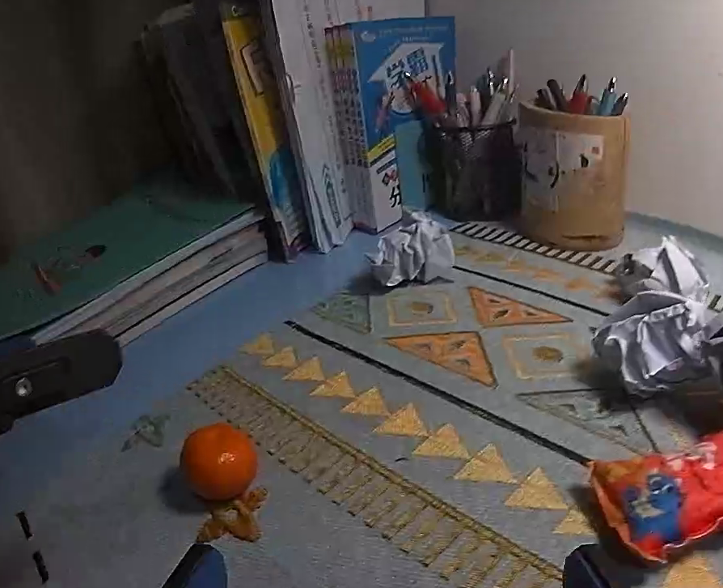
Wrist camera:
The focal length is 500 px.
Is the distance from the camera to the red snack packet @ [681, 492] smaller than the distance from the camera to point [158, 200]?
yes
At what distance from the camera does point [330, 543] appear, in cm? Round it.
19
Given point [376, 114] and point [343, 454], return the one farther from the camera.
point [376, 114]
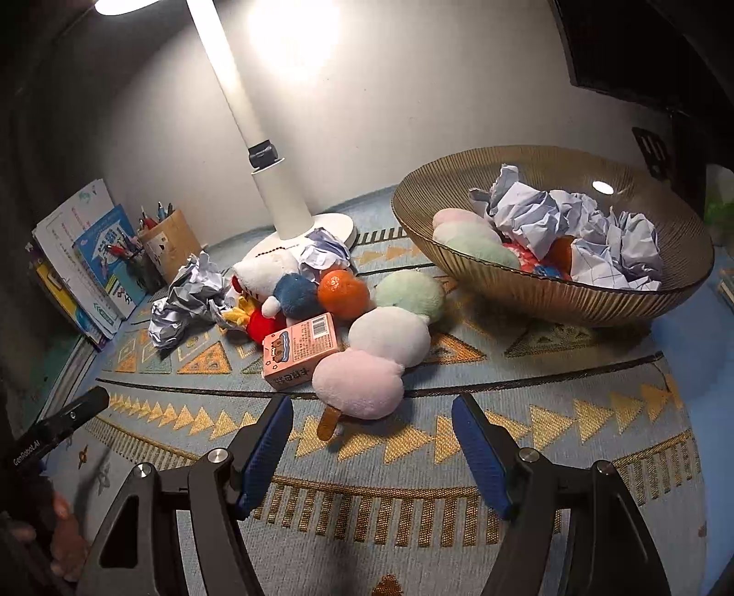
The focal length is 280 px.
Is the distance from the camera to the bowl @ [542, 293] smaller than the distance from the camera to point [230, 249]?
yes
At what distance from the camera does point [519, 301] appear, in cm? Round it.
13
Given point [298, 273] and point [363, 453], return the one farther from the camera.
point [298, 273]
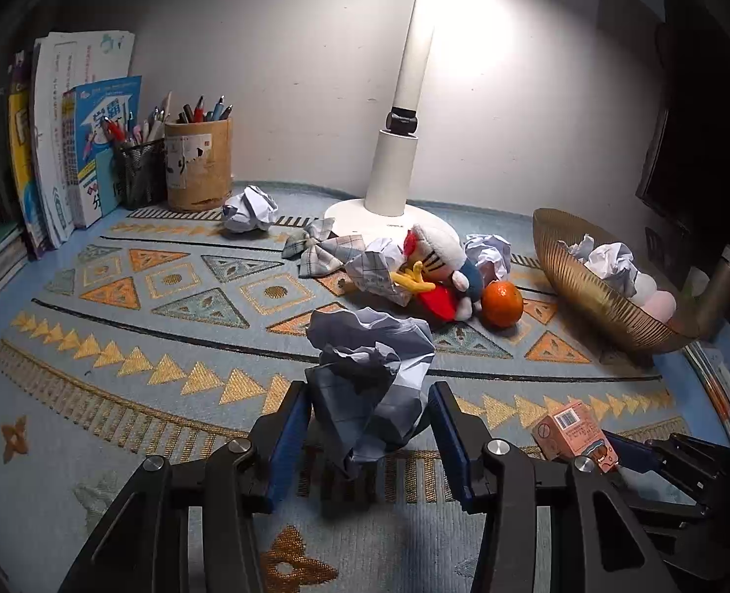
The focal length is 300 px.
Is the distance from the camera to point [332, 52] smaller than the distance from the camera to the patterned mat @ [149, 327]?
no
At what distance from the camera does point [384, 136] appear, in cm? Round it.
30
Given the white desk lamp @ [400, 145] and the crumpled paper ball @ [371, 376], return the one farther from the camera.
white desk lamp
